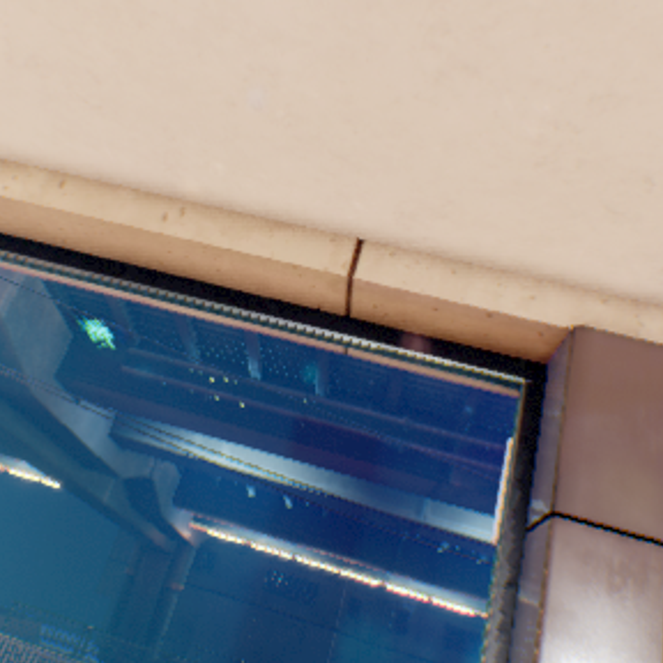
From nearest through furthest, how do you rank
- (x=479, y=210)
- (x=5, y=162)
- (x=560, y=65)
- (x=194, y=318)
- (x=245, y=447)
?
(x=560, y=65) → (x=479, y=210) → (x=5, y=162) → (x=194, y=318) → (x=245, y=447)

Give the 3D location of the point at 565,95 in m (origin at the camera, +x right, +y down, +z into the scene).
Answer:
(0.52, -0.53, 1.63)

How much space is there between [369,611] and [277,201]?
56372 millimetres

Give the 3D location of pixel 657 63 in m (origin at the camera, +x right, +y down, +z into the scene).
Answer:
(0.66, -0.55, 1.49)

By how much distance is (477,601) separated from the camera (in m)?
38.4

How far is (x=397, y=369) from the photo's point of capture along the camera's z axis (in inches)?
664

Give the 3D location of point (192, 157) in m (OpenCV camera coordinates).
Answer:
(-0.44, -0.55, 2.24)

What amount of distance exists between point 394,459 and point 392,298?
1665cm

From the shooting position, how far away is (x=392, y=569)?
35399mm

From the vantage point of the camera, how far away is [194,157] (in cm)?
223

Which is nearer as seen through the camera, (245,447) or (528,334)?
(528,334)

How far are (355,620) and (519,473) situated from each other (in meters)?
55.1

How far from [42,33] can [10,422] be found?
822 inches

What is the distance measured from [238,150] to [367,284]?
0.60m

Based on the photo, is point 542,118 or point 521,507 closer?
point 542,118

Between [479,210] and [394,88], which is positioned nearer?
[394,88]

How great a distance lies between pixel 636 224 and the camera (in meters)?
2.00

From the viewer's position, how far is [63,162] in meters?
2.46

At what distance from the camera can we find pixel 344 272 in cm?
238

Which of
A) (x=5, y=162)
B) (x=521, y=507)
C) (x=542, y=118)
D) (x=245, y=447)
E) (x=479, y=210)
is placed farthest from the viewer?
(x=245, y=447)

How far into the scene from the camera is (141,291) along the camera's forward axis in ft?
8.81

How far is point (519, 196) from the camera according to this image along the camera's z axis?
201 centimetres

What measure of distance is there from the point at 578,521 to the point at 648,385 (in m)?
0.45
